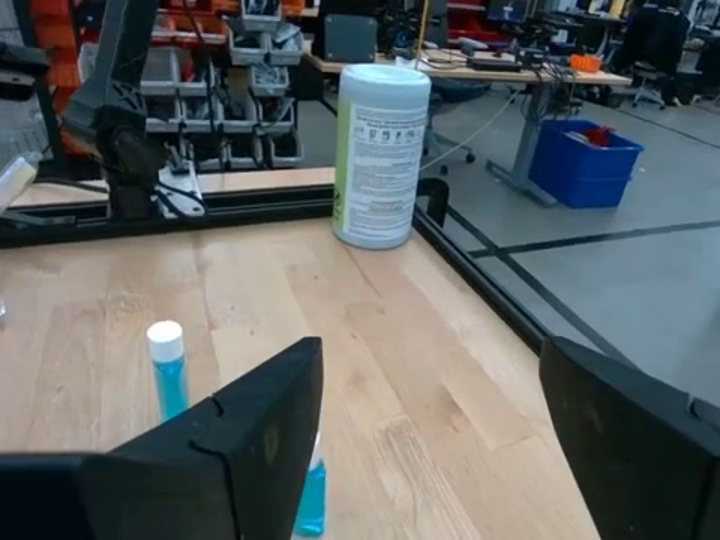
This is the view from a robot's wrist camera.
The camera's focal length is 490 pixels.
Operator: whats closer to the camera the point at <345, 462> or the point at <623, 512>
Robot: The point at <623, 512>.
Operator: whats closer to the camera the point at <612, 201> or the point at <194, 201>
Robot: The point at <194, 201>.
Operator: whats closer to the camera the point at <23, 131> or the point at <156, 396>
Robot: The point at <156, 396>.
Operator: What's the depth to the point at <588, 174>? No need to be exact.
Robot: 2.79 m.
